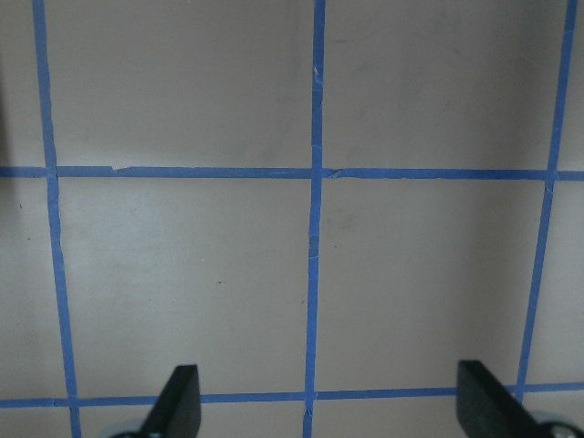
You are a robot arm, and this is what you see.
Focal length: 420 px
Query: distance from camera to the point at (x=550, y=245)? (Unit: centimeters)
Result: 44.4 cm or so.
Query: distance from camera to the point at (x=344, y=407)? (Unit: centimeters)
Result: 46.4 cm or so.
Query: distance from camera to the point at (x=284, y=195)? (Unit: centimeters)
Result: 41.2 cm or so.
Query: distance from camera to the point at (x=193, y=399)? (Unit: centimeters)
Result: 14.2 cm or so.
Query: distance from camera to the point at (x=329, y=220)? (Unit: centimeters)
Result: 42.0 cm or so.
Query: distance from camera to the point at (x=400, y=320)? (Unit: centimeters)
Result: 44.8 cm or so.
